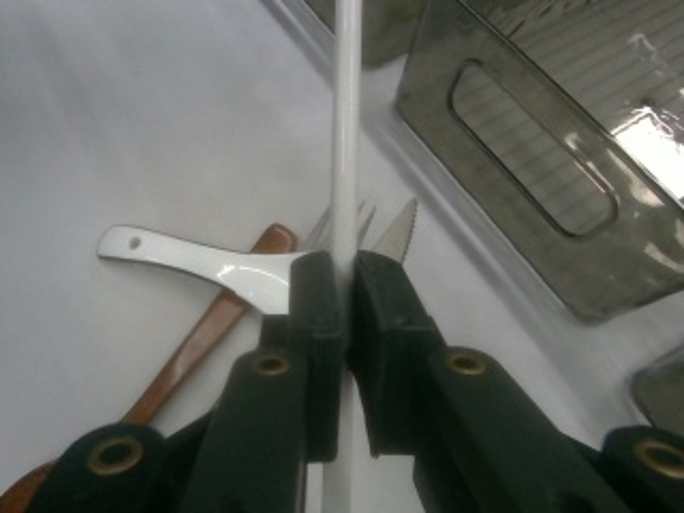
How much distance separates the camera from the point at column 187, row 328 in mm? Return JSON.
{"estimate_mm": 191}
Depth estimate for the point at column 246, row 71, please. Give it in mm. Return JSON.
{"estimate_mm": 253}
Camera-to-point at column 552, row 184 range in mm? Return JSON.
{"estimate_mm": 191}
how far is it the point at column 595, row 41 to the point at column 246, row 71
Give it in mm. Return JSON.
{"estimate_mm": 210}
